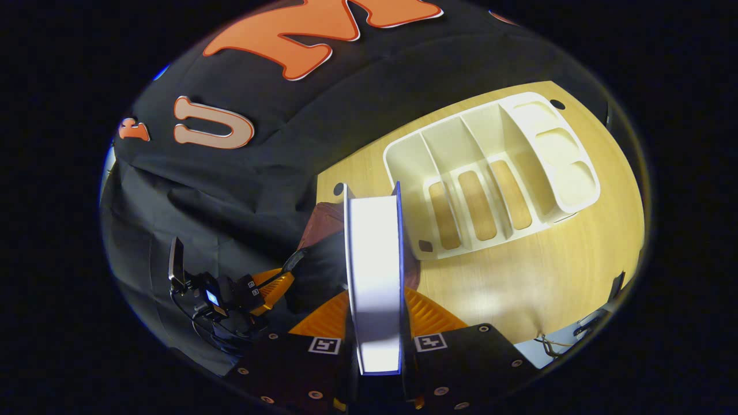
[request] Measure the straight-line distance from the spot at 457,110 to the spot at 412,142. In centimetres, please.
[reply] Roughly 30.8 centimetres.
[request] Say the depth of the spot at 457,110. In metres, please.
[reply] Close to 0.443 metres.
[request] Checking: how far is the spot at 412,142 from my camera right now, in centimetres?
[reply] 31.7 centimetres from the camera.
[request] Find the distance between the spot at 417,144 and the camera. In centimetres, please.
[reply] 32.4 centimetres or so.
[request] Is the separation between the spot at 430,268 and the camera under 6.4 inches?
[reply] no
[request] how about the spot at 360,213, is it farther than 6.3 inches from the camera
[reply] no
